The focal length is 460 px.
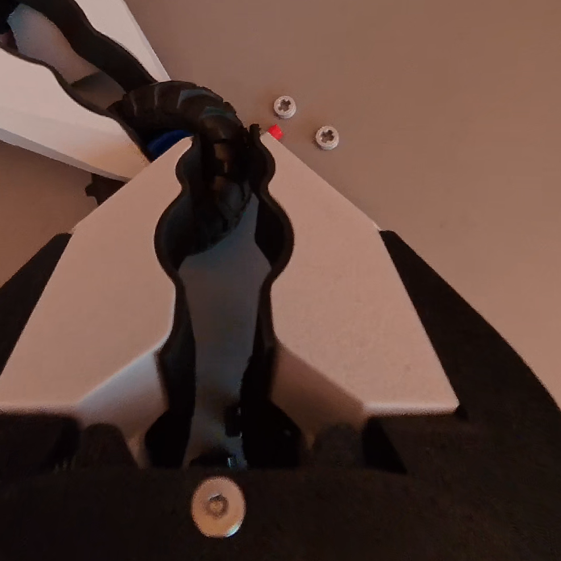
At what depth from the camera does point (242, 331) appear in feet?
0.515

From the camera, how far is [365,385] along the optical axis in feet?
0.238

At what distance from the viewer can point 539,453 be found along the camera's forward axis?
68 millimetres

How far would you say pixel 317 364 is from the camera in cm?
7.4

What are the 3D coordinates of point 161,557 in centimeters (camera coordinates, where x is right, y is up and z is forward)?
(-1.3, -2.7, 5.1)

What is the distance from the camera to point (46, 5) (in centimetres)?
12.8

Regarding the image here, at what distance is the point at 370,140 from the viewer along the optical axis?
0.499 ft

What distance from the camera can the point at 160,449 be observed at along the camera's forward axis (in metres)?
0.160

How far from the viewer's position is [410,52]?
15.1 cm

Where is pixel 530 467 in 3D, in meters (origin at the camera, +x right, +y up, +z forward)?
(0.030, -0.022, 0.067)

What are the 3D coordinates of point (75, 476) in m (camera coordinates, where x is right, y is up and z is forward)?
(-0.024, -0.021, 0.055)

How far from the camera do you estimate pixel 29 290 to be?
0.078 metres
